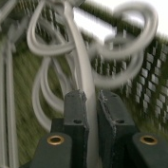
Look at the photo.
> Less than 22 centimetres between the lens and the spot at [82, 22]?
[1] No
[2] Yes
1
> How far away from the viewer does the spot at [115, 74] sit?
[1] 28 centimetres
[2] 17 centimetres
1
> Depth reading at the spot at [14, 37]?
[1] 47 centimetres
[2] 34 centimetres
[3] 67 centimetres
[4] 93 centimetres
2
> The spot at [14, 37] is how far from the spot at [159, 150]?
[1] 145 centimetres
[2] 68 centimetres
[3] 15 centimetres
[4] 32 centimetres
4
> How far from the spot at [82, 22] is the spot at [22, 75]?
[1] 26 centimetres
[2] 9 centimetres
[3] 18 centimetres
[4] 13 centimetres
3
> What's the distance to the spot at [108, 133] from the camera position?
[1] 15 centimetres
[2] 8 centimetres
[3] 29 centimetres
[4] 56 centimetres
2
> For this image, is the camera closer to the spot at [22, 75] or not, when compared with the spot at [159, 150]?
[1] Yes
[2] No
2
